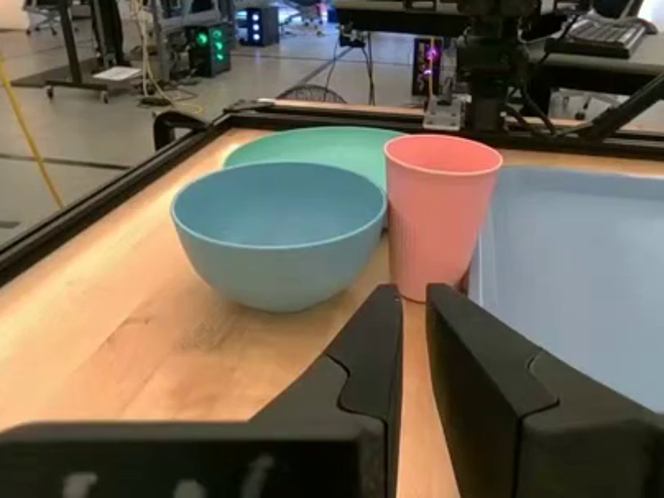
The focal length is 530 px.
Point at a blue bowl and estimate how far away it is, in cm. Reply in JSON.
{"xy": [278, 221], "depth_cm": 44.3}
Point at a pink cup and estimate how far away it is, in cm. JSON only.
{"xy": [449, 176], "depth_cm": 34.3}
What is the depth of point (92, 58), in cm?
491.1
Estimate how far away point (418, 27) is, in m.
1.219
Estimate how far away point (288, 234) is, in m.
0.444
